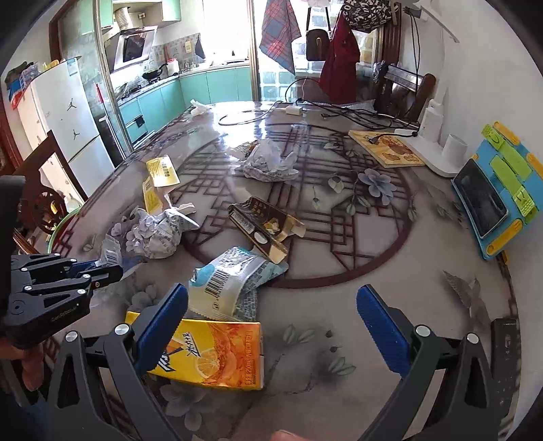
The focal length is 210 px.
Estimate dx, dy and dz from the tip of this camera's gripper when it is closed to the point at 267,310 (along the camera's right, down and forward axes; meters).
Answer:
(-0.005, 0.044, 0.067)

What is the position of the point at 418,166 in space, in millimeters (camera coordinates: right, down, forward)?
(321, -138, 361)

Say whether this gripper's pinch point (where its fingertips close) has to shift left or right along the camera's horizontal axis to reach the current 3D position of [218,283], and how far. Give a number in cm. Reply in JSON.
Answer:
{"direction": "left", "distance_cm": 5.1}

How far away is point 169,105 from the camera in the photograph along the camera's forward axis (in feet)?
6.859

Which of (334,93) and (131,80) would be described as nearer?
(334,93)

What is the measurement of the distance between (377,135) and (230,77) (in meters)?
2.489

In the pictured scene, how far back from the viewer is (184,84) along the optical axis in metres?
2.163

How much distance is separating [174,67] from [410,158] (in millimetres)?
3208

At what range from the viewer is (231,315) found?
0.587 ft

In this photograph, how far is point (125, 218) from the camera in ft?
0.958

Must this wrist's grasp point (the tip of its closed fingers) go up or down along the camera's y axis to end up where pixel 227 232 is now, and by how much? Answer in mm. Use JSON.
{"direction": "up", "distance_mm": 32}

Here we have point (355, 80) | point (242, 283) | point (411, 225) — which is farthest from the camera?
point (355, 80)

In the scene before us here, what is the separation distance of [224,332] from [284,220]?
0.469 feet

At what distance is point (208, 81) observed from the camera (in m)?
2.125

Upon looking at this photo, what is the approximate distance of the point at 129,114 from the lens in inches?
59.66

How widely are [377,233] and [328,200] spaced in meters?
0.087

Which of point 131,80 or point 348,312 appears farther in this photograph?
point 131,80

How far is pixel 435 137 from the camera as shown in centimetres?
38.7

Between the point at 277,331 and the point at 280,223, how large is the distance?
0.401 feet

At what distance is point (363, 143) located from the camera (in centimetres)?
40.2

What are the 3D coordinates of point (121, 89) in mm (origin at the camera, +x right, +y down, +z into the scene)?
(-1544, -1425, 1348)

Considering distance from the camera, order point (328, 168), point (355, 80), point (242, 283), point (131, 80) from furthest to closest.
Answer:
point (131, 80) → point (355, 80) → point (328, 168) → point (242, 283)

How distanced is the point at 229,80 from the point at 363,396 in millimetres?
2898

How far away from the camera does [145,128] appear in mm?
1819

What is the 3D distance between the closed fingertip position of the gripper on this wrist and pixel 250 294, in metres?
0.075

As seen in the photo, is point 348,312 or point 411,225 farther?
point 411,225

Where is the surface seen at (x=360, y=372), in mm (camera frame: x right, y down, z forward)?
(82, 134, 147)
